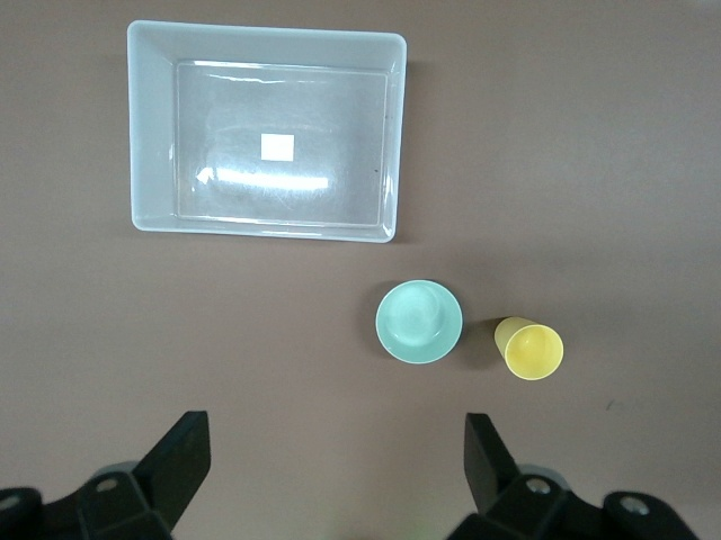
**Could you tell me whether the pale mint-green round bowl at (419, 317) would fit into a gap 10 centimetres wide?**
No

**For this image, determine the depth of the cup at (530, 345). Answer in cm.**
59.4 centimetres

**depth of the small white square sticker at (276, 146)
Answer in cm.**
60.9 centimetres

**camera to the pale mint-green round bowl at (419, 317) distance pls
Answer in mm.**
648 millimetres

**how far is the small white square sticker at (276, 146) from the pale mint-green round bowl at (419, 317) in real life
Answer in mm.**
320 millimetres

